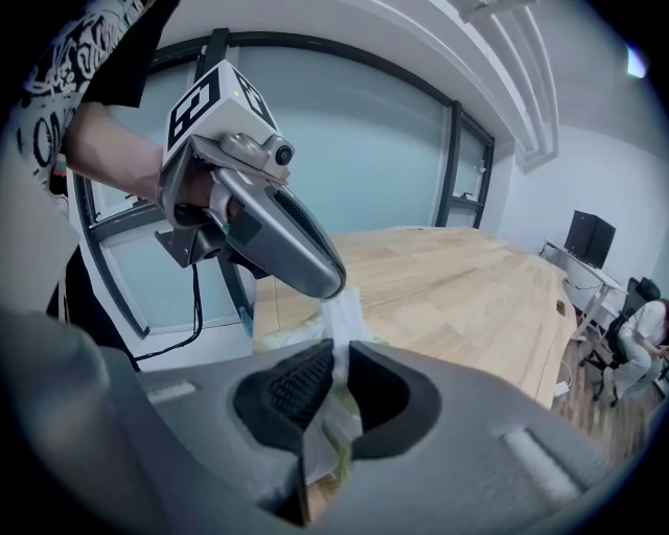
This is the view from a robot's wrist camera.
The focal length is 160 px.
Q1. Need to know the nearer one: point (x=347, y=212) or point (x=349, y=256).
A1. Point (x=349, y=256)

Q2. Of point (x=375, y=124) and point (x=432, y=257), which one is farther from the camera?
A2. Point (x=375, y=124)

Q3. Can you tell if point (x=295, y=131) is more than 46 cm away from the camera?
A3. Yep

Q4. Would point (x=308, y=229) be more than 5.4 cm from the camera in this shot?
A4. Yep

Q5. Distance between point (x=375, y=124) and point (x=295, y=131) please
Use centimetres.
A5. 48.9 cm

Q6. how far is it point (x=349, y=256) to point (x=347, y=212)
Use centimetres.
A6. 62.1 cm

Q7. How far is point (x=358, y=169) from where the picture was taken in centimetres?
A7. 86.3 cm

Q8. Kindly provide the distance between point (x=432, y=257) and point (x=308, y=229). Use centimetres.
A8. 44.7 cm

